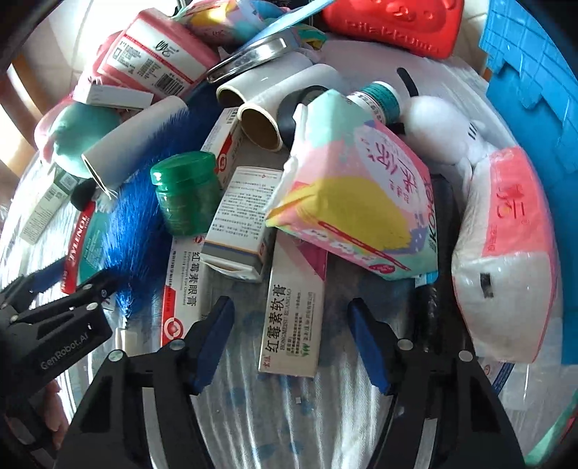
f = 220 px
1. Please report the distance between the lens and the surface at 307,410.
10.1 centimetres
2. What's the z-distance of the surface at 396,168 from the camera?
8.8 centimetres
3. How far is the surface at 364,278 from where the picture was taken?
12.6 centimetres
